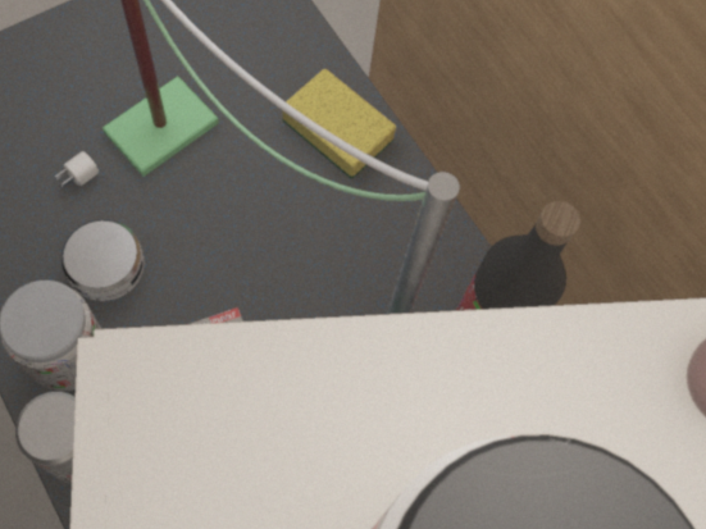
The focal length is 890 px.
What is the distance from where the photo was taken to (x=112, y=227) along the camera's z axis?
3.126ft

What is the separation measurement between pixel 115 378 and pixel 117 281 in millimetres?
584

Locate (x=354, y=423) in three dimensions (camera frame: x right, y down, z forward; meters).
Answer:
(0.000, 0.065, 0.367)

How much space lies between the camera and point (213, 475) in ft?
1.16

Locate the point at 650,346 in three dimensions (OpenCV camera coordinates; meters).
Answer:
(0.128, 0.035, 0.389)

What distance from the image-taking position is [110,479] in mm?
351

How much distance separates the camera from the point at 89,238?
0.95m

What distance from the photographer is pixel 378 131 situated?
3.356 ft

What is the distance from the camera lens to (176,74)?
1073 mm

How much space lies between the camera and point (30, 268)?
965mm

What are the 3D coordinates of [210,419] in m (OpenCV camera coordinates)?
(-0.058, 0.064, 0.363)

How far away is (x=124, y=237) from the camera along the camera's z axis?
0.95 meters

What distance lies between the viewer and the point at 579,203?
129.1cm

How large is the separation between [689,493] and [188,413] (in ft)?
0.67
